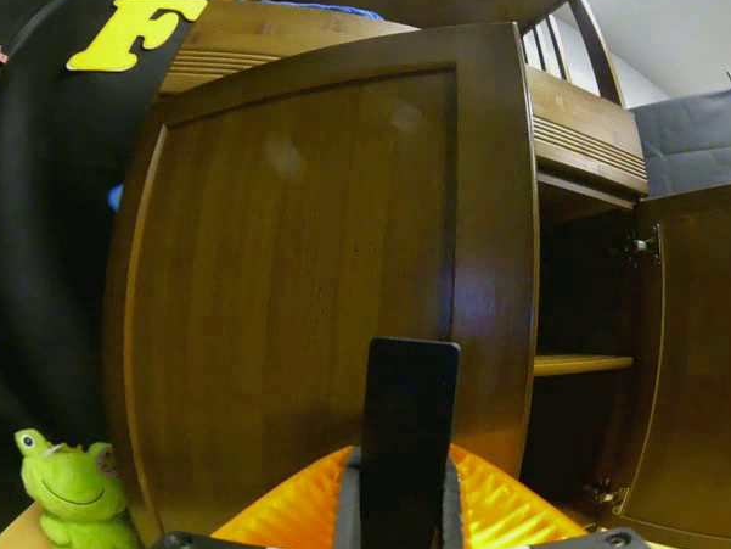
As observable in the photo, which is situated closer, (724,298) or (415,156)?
(415,156)

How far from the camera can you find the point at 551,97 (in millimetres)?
357

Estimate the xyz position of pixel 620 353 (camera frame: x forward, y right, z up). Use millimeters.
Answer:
(402, 317, -114)

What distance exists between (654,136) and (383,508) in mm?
1455

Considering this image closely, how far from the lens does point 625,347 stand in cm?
39.6

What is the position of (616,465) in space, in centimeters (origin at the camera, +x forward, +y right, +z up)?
(37.0, 31.9, -28.4)

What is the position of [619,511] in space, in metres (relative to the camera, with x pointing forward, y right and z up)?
(0.337, 0.326, -0.359)

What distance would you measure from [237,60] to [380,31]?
147mm

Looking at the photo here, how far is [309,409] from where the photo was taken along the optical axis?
0.162 metres

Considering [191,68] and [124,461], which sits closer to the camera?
[124,461]

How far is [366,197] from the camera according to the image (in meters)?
0.168

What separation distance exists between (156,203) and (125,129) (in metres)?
0.579

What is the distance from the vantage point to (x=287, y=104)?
19.4cm

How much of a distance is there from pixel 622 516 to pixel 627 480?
0.225ft

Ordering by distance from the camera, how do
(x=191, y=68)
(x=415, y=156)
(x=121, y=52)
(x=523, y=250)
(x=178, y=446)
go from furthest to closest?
1. (x=121, y=52)
2. (x=191, y=68)
3. (x=178, y=446)
4. (x=415, y=156)
5. (x=523, y=250)

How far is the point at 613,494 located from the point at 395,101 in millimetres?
557

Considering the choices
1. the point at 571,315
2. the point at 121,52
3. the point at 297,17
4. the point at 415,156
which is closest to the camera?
the point at 415,156

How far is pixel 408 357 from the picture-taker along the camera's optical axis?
0.121m

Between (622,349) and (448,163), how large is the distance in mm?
407

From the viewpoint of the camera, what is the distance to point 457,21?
662 mm

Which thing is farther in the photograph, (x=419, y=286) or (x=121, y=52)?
(x=121, y=52)

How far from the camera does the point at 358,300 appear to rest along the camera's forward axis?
6.39 inches

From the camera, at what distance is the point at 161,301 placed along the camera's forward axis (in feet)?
0.684
